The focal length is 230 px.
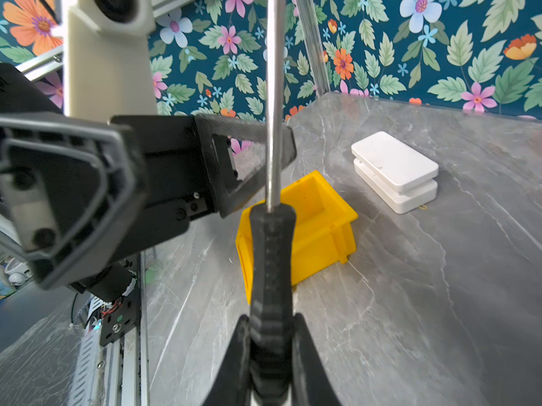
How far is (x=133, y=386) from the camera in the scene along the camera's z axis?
1.103 ft

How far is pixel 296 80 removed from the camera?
796mm

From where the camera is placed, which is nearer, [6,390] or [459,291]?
[459,291]

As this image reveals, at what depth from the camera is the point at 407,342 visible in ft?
0.828

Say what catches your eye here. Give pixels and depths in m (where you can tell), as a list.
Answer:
- bin (326,225)
- worktop (456,281): 0.272 m
- screwdriver (268,267)

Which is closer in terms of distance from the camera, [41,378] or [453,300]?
[453,300]

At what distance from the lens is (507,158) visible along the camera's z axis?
354mm

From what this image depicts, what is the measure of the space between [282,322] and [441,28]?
604 millimetres

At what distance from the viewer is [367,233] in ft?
1.181

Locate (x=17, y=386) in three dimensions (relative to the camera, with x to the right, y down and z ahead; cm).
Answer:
(-46.0, 31.0, 41.9)

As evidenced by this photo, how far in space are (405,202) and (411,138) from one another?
19.6 centimetres

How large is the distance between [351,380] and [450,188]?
29.7 cm

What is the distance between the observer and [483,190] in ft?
1.098

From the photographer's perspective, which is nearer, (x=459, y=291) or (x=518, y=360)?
(x=518, y=360)

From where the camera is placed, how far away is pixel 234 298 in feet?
1.214

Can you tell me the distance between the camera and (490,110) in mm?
445

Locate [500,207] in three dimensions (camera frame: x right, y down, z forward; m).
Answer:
(0.308, 0.006, 0.310)

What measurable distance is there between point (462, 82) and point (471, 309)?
431 millimetres
